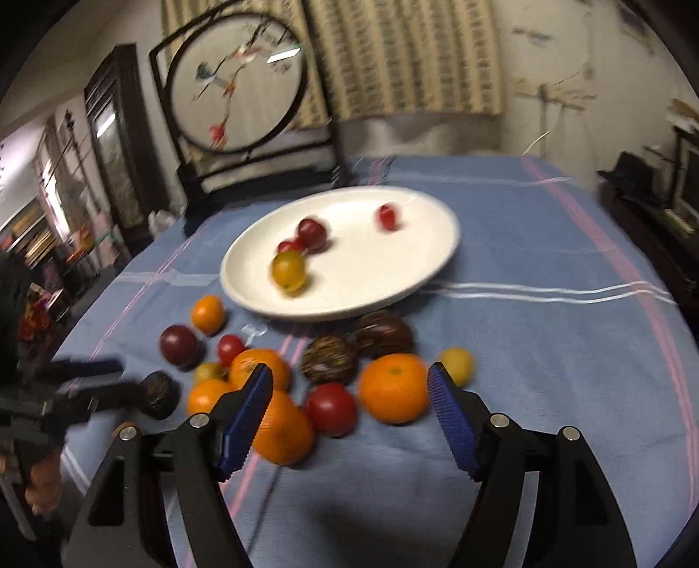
The depth of pixel (333, 378) is 17.3 cm.
From the lens, pixel (346, 510) is about 11.5 cm away.
The camera is separated from pixel (240, 462) by 6.8 cm.
